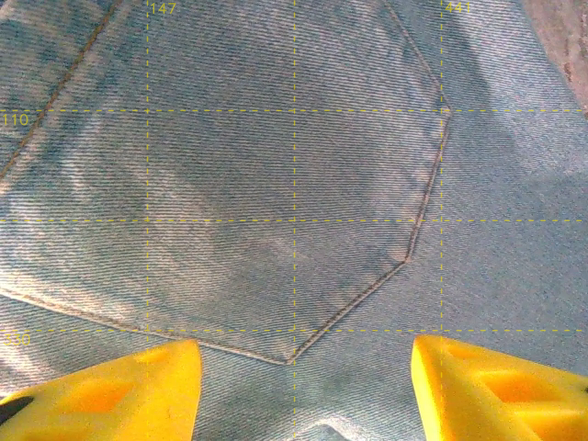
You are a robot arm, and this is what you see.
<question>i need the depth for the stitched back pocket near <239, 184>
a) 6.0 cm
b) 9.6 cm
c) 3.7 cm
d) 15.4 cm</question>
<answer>d</answer>
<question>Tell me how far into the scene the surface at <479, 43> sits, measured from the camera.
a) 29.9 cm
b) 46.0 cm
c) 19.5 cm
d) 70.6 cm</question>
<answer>c</answer>
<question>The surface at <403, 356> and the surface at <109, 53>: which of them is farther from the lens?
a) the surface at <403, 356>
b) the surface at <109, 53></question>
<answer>a</answer>
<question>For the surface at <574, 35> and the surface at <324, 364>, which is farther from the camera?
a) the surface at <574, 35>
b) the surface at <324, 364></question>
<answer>a</answer>
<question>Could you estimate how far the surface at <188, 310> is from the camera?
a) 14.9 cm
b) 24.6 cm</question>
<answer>a</answer>
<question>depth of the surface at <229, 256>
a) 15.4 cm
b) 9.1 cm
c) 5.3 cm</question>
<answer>a</answer>
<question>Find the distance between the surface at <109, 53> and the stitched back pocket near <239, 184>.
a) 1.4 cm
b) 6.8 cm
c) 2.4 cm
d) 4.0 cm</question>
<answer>b</answer>
